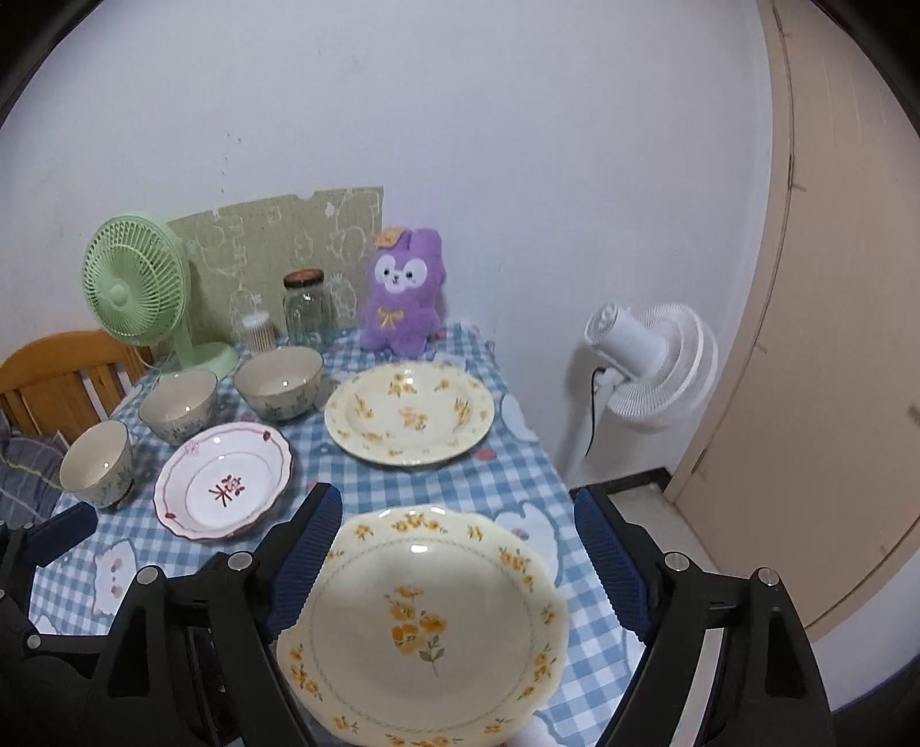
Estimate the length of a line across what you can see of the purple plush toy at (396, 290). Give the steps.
True span ≈ 11.4 cm
Opposite edges: (369, 287), (436, 295)
Apparent span = √((436 - 369)² + (295 - 287)²) = 67 px
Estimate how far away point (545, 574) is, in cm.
24.7
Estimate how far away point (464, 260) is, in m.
0.65
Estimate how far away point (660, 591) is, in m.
0.06
